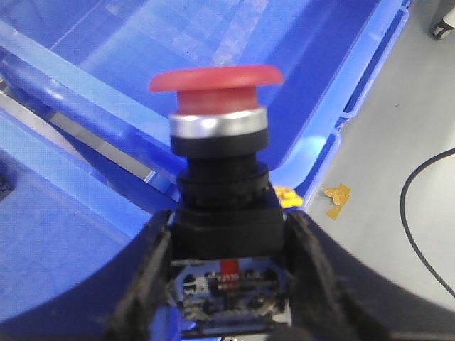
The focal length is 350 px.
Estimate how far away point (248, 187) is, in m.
0.103
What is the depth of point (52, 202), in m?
0.336
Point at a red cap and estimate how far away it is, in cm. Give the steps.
Location: (209, 90)
Edges: (215, 68), (218, 113)
Span in pixels = √((218 - 215)² + (113 - 68)²) = 45 px
Real span ≈ 1.2 cm
Depth = focal length · real span / span in pixels = 350 · 1.2 / 45 = 9.3 cm
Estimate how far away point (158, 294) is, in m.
0.089
